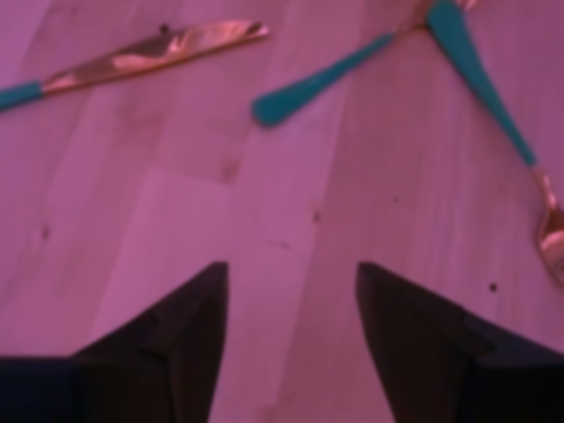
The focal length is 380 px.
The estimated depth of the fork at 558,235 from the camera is 204mm.
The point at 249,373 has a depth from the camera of 178mm.
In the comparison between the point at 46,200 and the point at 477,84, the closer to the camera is the point at 46,200.
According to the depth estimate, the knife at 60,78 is 211mm from the camera.
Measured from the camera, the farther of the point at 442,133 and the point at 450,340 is the point at 442,133.
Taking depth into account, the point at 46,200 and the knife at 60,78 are 73mm apart.
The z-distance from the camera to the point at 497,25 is 242mm.
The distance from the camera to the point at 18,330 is 175mm.
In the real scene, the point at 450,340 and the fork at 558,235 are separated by 181mm, point to point.
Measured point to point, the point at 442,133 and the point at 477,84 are 38mm apart.
